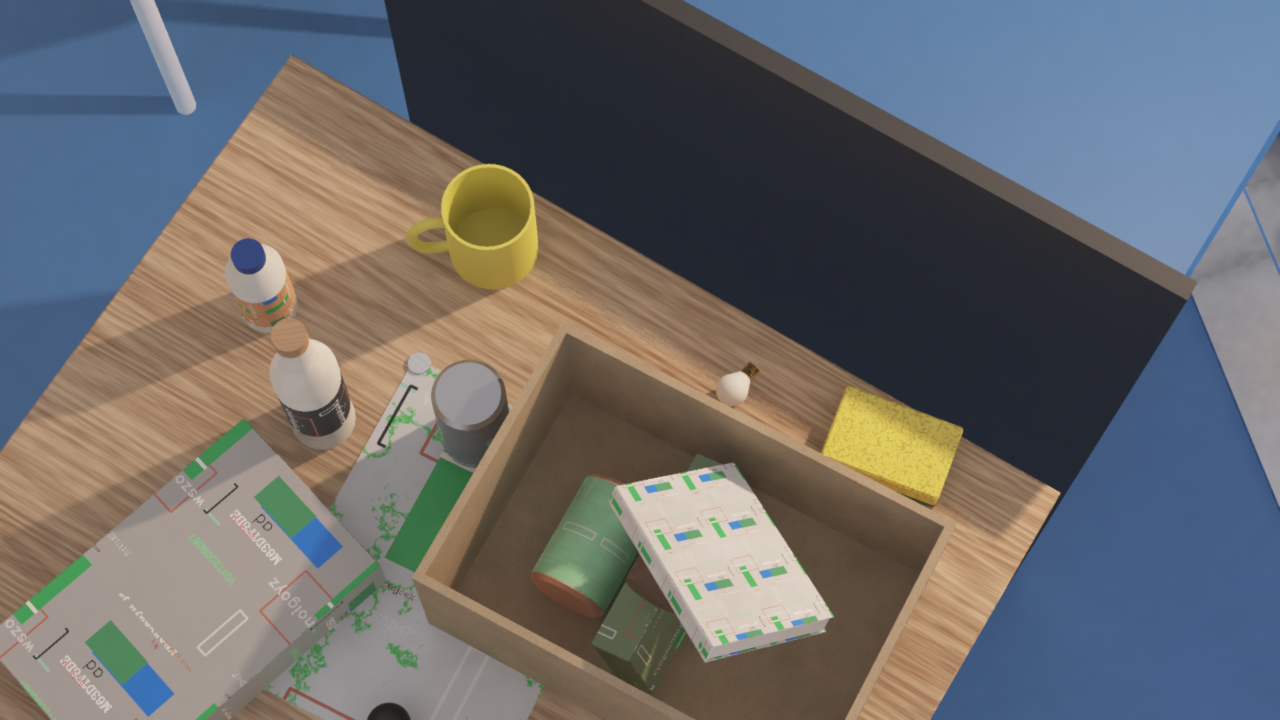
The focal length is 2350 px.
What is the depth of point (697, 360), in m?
2.21
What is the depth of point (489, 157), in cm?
273.5
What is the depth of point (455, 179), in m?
2.16
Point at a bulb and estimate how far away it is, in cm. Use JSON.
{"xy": [736, 385], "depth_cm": 217.0}
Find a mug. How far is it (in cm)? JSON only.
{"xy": [485, 227], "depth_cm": 224.9}
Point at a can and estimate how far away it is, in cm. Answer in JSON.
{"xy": [586, 551], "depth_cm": 206.7}
